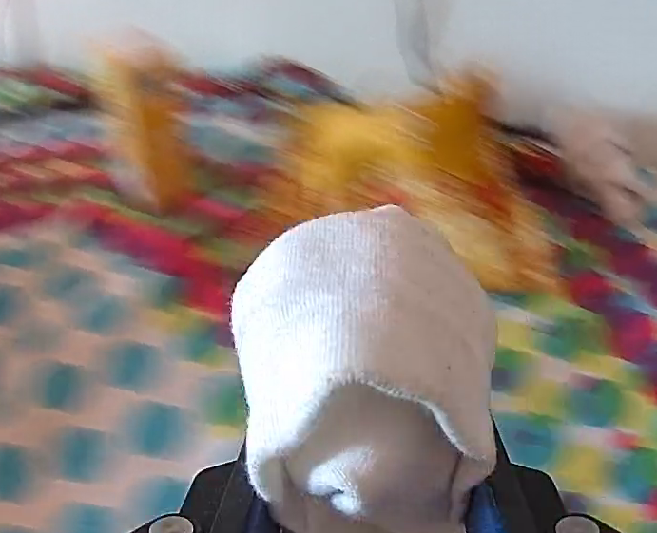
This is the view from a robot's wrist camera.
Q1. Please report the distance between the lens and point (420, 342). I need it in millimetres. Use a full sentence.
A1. From the lens, point (420, 342) is about 90 millimetres away.

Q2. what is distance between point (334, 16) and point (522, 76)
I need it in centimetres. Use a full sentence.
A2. The direct distance between point (334, 16) and point (522, 76) works out to 12.4 centimetres.

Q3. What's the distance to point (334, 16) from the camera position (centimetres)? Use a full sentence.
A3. The camera sees point (334, 16) at a depth of 33.0 centimetres.

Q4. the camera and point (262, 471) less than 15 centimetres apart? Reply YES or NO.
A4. YES.

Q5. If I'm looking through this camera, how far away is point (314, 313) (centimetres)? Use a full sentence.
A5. The distance from the camera to point (314, 313) is 9.4 centimetres.

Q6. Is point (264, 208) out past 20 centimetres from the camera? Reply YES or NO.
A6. YES.

